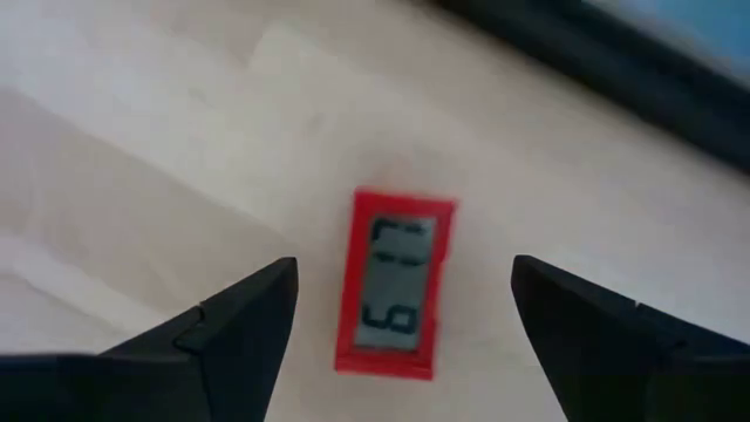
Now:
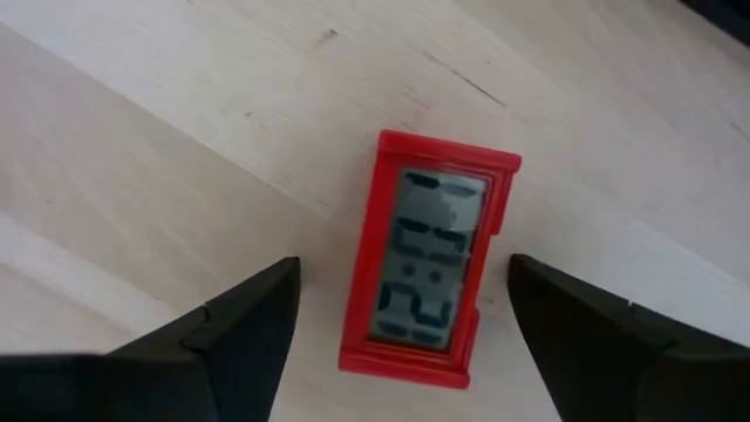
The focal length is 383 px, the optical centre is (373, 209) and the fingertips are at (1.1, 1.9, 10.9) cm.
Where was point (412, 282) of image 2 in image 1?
[386, 301]
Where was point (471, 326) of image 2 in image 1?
[432, 332]
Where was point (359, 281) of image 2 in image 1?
[342, 301]
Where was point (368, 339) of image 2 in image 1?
[356, 346]
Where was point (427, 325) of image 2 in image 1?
[399, 332]
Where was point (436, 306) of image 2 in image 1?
[404, 318]
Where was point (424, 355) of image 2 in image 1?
[399, 356]
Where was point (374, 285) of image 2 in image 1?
[357, 304]
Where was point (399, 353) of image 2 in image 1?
[379, 355]
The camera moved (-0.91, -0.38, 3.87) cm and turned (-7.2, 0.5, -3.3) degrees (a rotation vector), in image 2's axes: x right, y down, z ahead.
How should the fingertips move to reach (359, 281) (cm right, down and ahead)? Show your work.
Same point in image 1: (342, 301)
Lens distortion: small
Without the rotation = (342, 301) rotated by (7.2, -0.5, 3.3) degrees = (336, 249)
Shift in y = 249 - 281 = -32 px
Pixels from centre = 249 - 209 = 40 px
Depth = (focal length * move down - pixels from centre * move ahead) / shift = (383 * (-0.38) - 40 * 3.87) / (-32) = (-145.54 - 154.8) / (-32) = -300.34 / (-32) = 9.4 cm
Right of the camera = (x - centre x) * depth / focal length = (359 - 373) * 9.4 / 383 = -0.3 cm
Down from the camera = (y - centre y) * depth / focal length = (281 - 209) * 9.4 / 383 = 1.8 cm
From the fingertips = (right, down, depth) - fingertips = (-0.3, 1.8, 9.4) - (1.1, 1.9, 10.9) = (-1.4, -0.1, -1.5) cm
If I closed now, would that point be between the fingertips? yes
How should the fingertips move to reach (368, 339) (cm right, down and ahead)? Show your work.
Same point in image 1: (356, 346)
Lens distortion: small
Without the rotation = (356, 346) rotated by (7.2, -0.5, 3.3) degrees = (347, 293)
Shift in y = 293 - 339 = -46 px
Pixels from centre = 293 - 209 = 84 px
Depth = (focal length * move down - pixels from centre * move ahead) / shift = (383 * (-0.38) - 84 * 3.87) / (-46) = (-145.54 - 325.08) / (-46) = -470.62 / (-46) = 10.2 cm
Right of the camera = (x - centre x) * depth / focal length = (368 - 373) * 10.2 / 383 = -0.1 cm
Down from the camera = (y - centre y) * depth / focal length = (339 - 209) * 10.2 / 383 = 3.5 cm
From the fingertips = (right, down, depth) - fingertips = (-0.1, 3.5, 10.2) - (1.1, 1.9, 10.9) = (-1.2, 1.6, -0.7) cm
If I closed now, would that point be between the fingertips? maybe
